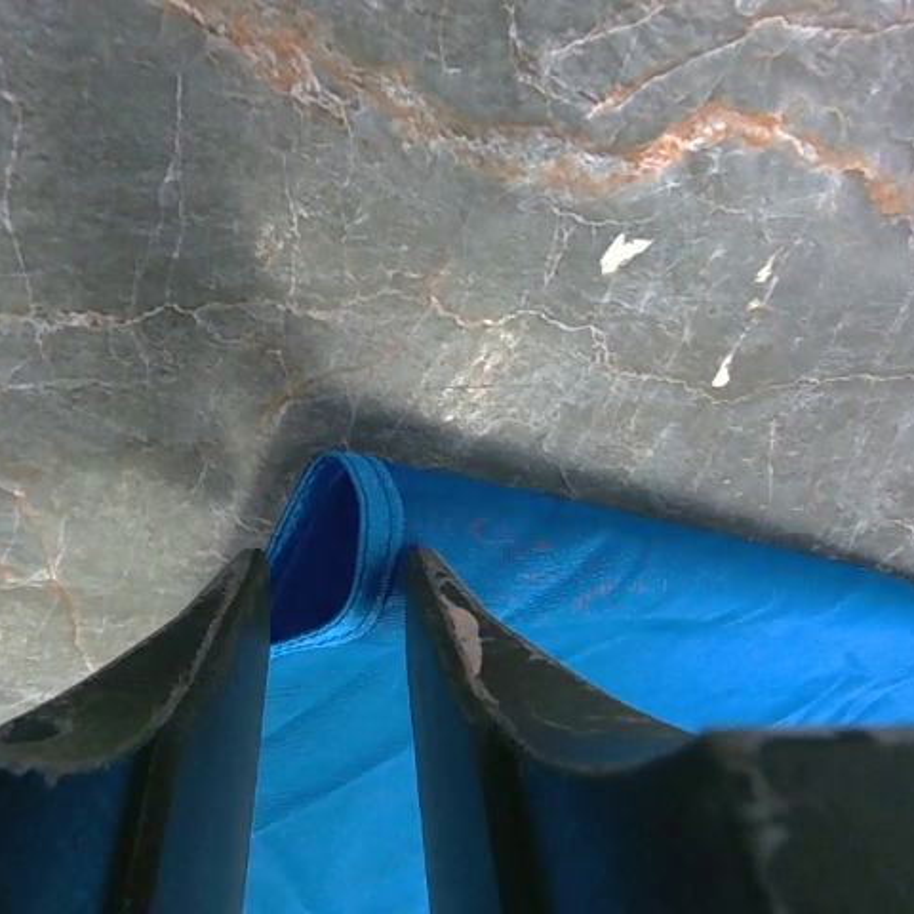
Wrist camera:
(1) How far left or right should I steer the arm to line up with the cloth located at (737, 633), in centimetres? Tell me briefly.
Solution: Maybe 12.1 cm right.
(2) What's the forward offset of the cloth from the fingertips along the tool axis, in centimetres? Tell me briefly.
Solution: 3.5 cm ahead.
